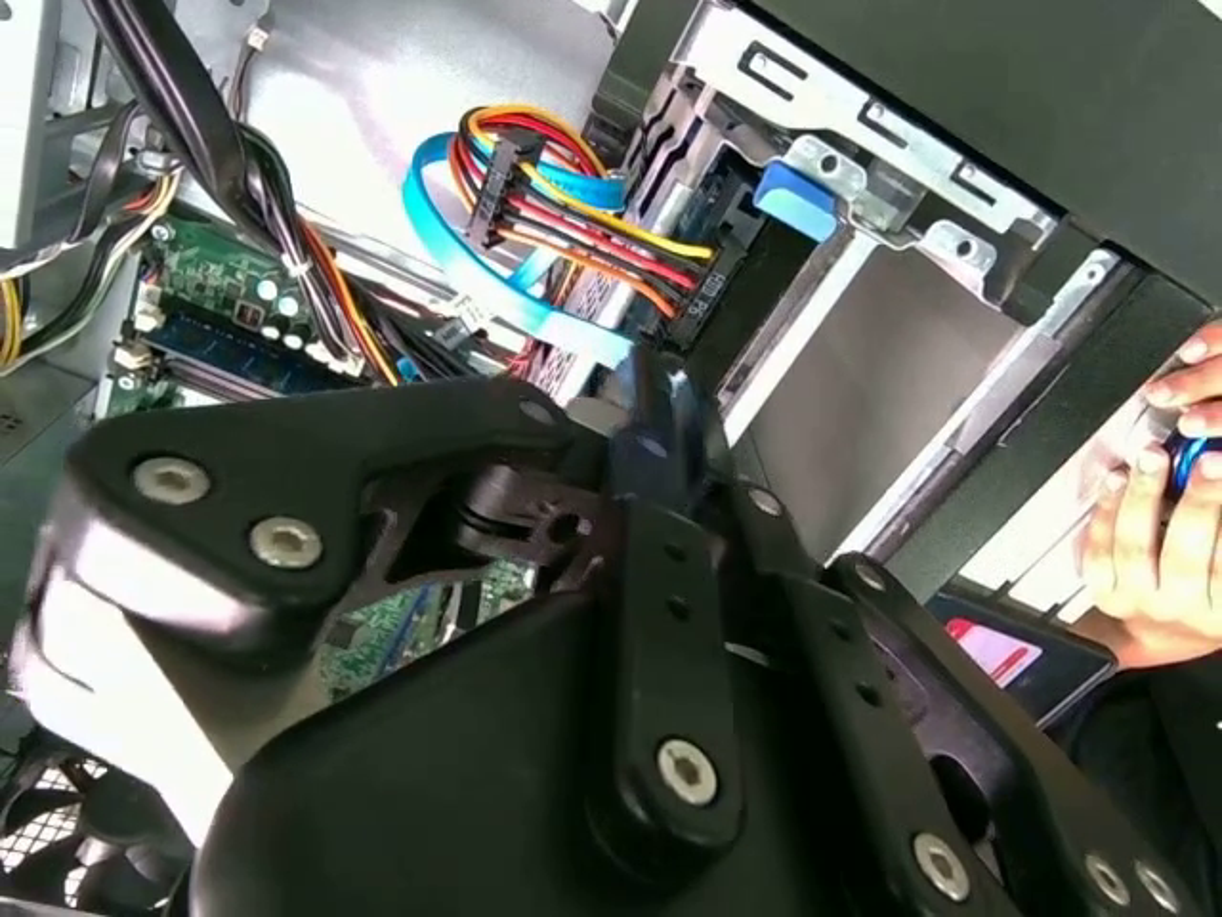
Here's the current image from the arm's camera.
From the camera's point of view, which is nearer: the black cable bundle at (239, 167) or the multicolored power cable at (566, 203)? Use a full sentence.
Comparing how far the black cable bundle at (239, 167) and the multicolored power cable at (566, 203) are from the camera, the nearer is the multicolored power cable.
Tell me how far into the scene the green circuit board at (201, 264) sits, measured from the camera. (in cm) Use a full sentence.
In this image, the depth of the green circuit board at (201, 264) is roughly 29.6 cm.
